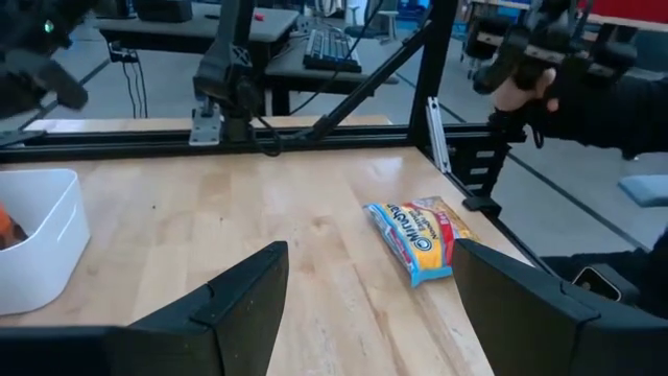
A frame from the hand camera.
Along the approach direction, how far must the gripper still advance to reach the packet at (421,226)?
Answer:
10.9 inches.
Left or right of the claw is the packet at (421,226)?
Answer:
Right.
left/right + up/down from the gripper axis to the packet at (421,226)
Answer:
Right by 3.6 inches / down by 4.9 inches.
